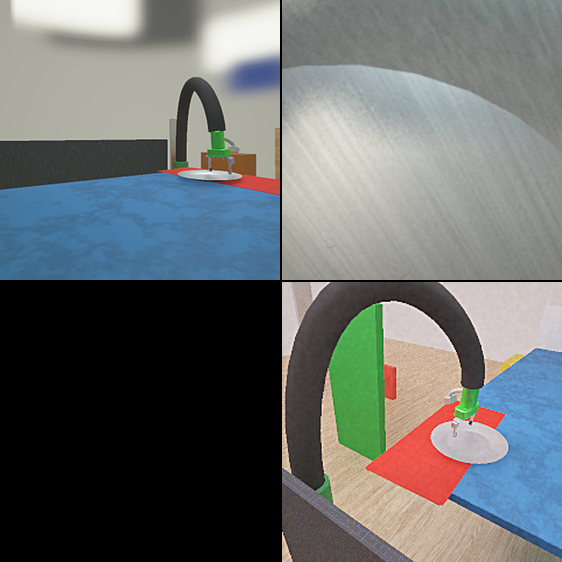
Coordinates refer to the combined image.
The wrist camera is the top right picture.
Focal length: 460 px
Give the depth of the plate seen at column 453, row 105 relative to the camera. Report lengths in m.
0.103 m.
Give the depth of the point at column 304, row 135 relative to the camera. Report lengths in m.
0.110 m.
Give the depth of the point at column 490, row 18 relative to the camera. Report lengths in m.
0.088 m.
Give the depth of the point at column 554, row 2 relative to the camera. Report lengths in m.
0.084 m.
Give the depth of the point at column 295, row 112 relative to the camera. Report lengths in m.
0.107 m.
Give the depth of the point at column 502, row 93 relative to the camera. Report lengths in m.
0.100 m.
